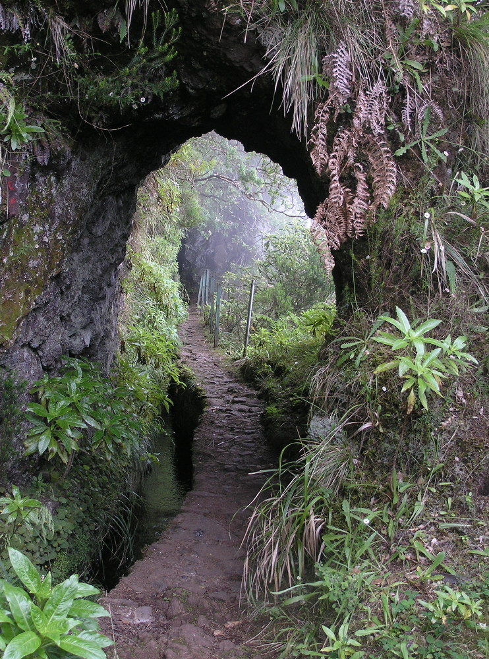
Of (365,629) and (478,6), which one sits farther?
(478,6)

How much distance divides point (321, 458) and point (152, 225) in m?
7.11

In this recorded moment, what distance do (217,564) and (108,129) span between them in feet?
11.0

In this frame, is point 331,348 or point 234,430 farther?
point 234,430

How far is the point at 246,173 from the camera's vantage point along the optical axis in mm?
12867

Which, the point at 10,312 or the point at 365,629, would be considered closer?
the point at 365,629

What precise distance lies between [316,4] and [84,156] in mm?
2006

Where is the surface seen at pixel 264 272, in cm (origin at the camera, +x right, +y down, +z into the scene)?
(51, -146, 1159)

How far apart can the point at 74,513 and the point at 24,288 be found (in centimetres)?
177

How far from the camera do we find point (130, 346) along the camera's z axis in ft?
21.0

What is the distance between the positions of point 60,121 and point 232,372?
558cm

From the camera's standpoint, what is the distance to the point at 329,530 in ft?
8.37

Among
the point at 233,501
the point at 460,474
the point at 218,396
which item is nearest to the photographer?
the point at 460,474

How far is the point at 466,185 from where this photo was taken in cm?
276

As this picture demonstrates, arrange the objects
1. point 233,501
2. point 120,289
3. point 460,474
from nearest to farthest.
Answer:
point 460,474 → point 233,501 → point 120,289

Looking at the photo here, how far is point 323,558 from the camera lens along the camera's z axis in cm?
253

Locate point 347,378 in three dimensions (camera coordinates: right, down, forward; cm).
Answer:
(65, 31, 287)

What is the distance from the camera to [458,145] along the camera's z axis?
10.1ft

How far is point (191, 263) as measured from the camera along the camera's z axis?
20.7 metres

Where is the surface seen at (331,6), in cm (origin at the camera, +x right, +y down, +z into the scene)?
(59, -217, 304)

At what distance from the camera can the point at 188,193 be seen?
50.2 feet

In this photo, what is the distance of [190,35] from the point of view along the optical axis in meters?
3.28

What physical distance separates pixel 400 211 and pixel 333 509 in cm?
192
